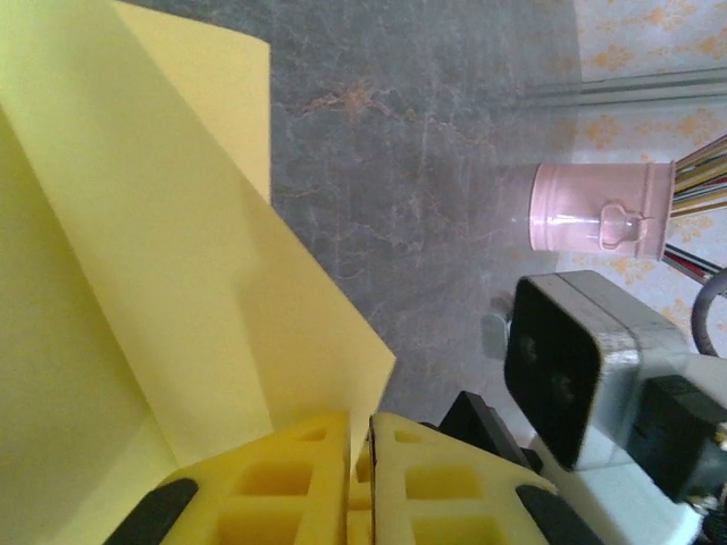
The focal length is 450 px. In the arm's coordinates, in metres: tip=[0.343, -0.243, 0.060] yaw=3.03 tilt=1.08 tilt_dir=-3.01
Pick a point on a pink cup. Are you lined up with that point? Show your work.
Pink cup: pixel (594, 209)
Going straight down, the gripper lands at: (358, 437)
Error right in the image ≈ 0.390 m
Error up in the image ≈ 0.013 m
Image right, in the arm's axes = (cos(yaw), sin(yaw)) = (cos(3.03), sin(3.03)) = (-0.994, 0.111)
Image up, in the arm's axes = (-sin(yaw), cos(yaw)) = (-0.111, -0.994)
Move = error right · image right + error up · image up = 0.390 · (-0.994, 0.111) + 0.013 · (-0.111, -0.994) = (-0.389, 0.030) m
Goal = tip + move = (0.343, -0.243) + (-0.389, 0.030) = (-0.046, -0.213) m
Length of the move = √((-0.389)² + 0.030²) = 0.390 m
Lined up (within 0.02 m)? 0.390 ≥ 0.02, so no
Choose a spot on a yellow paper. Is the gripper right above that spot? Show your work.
Yellow paper: pixel (243, 343)
Going straight down, the gripper lands at: (358, 437)
Error right in the image ≈ -0.006 m
Error up in the image ≈ 0.019 m
Image right, in the arm's axes = (cos(yaw), sin(yaw)) = (cos(3.03), sin(3.03)) = (-0.994, 0.111)
Image up, in the arm's axes = (-sin(yaw), cos(yaw)) = (-0.111, -0.994)
Move = error right · image right + error up · image up = -0.006 · (-0.994, 0.111) + 0.019 · (-0.111, -0.994) = (0.004, -0.020) m
Goal = tip + move = (0.343, -0.243) + (0.004, -0.020) = (0.347, -0.263) m
Length of the move = √(0.004² + (-0.020)²) = 0.02040 m
Lined up (within 0.02 m)? 0.02040 ≥ 0.02, so no
